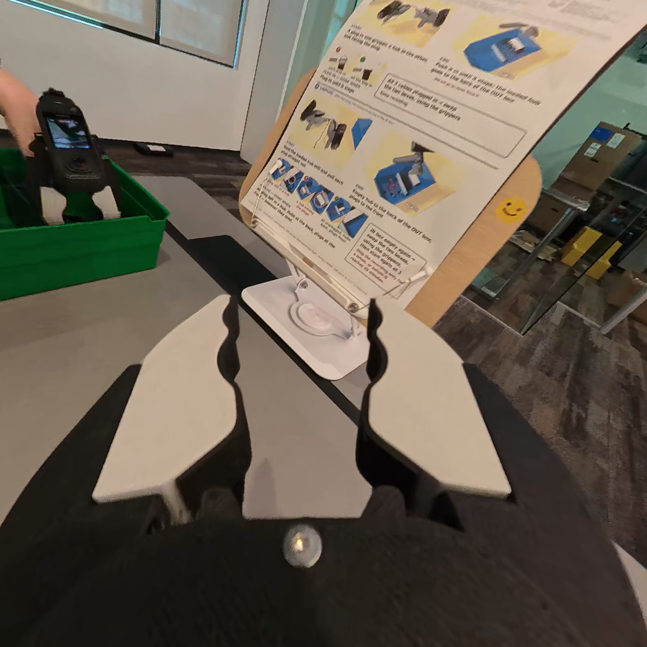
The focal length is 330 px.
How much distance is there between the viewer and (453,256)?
35.3 cm

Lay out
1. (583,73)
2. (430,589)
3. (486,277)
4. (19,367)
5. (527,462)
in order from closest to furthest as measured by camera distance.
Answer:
(430,589)
(527,462)
(583,73)
(19,367)
(486,277)

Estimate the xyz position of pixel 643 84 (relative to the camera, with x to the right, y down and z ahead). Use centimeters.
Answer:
(413.1, -311.1, 441.9)

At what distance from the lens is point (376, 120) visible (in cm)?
38.4

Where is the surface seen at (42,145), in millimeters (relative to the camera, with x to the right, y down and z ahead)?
(-324, -205, 358)

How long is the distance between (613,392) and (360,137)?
287.8 centimetres

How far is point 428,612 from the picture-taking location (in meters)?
0.045

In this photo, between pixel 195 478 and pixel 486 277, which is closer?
pixel 195 478

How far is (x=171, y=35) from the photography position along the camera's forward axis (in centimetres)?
242.1

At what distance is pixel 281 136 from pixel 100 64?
2771 millimetres

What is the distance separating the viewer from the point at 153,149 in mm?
2608

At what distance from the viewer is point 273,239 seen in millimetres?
432

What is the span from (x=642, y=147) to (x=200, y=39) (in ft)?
18.025

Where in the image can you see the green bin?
(41, 258)

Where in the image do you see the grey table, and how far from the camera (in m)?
(41, 369), 0.339 m

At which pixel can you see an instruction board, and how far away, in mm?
(424,114), 360 mm

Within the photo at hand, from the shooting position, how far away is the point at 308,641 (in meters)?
0.042

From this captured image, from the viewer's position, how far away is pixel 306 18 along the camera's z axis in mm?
2833

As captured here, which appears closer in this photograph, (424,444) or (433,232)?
(424,444)

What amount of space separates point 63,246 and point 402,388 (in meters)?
0.462
